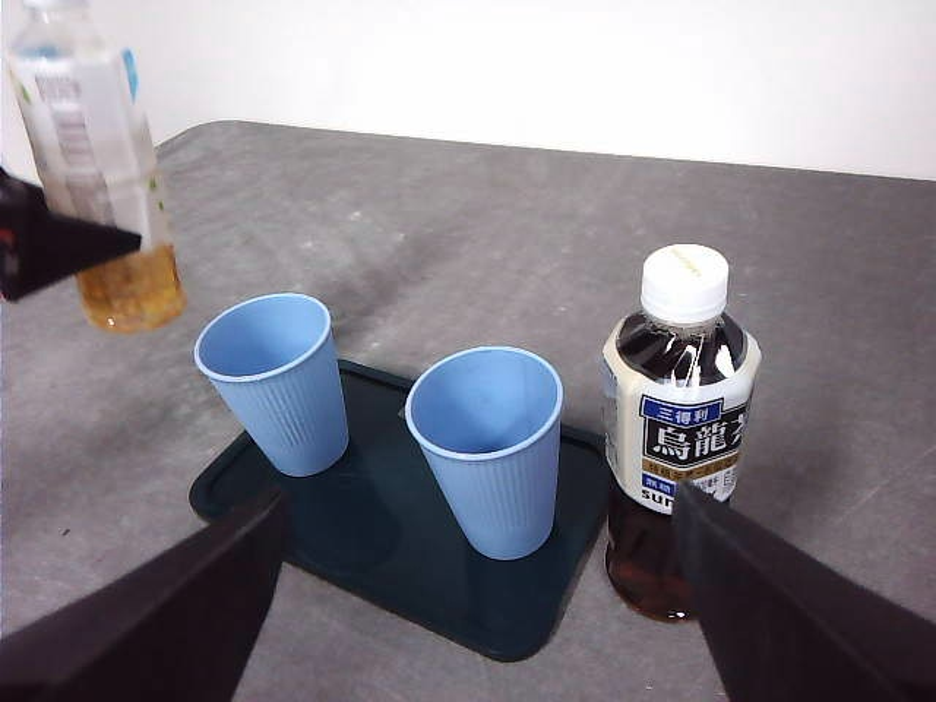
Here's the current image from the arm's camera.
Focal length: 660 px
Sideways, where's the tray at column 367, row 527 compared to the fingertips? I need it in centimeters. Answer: Left by 7.1 cm
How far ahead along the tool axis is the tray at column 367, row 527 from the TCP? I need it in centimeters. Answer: Around 24.4 cm
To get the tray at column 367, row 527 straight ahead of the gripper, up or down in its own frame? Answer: Down
